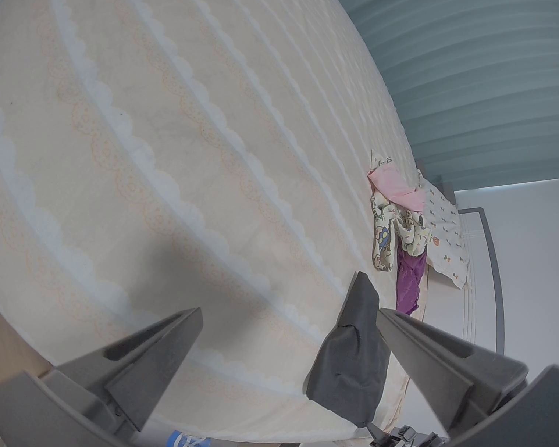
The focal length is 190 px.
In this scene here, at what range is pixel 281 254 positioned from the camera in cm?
19.3

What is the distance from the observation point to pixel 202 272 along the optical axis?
0.135 metres

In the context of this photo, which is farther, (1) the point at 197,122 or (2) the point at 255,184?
(2) the point at 255,184

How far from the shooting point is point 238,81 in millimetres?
169

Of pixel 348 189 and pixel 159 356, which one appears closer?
pixel 159 356

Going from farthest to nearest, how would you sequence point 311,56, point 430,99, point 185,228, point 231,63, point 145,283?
1. point 430,99
2. point 311,56
3. point 231,63
4. point 185,228
5. point 145,283

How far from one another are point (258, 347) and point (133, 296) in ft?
0.388

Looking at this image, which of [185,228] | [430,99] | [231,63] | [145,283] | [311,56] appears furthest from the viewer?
[430,99]

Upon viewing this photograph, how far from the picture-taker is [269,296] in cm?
17.6

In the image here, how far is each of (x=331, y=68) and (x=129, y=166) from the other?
1.418 feet

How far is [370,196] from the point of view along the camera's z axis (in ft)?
1.246

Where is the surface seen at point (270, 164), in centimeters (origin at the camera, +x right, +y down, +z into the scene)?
(-1.0, -6.1, 19.1)

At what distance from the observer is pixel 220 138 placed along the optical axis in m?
0.154

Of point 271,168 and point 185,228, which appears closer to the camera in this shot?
point 185,228

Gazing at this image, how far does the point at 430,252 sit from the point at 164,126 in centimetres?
104.4

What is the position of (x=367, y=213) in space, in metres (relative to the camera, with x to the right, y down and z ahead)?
(0.174, -0.021, 0.356)

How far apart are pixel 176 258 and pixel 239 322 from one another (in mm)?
76

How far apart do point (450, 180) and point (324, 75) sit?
1729 millimetres

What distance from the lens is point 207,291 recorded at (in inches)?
5.36

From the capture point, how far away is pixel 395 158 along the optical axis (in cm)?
62.3

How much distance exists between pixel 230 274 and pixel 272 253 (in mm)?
48

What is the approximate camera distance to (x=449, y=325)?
0.658m

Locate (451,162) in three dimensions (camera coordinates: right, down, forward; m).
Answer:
(1.421, -0.504, 1.181)
